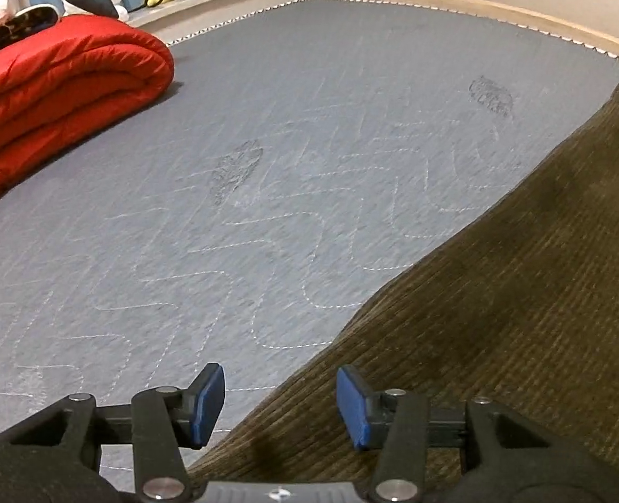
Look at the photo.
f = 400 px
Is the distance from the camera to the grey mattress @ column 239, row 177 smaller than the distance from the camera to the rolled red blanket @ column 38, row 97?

yes

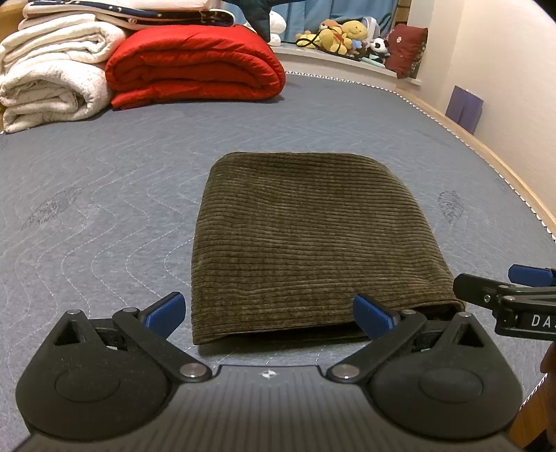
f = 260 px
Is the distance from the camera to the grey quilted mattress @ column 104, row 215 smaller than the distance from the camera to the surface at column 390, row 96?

yes

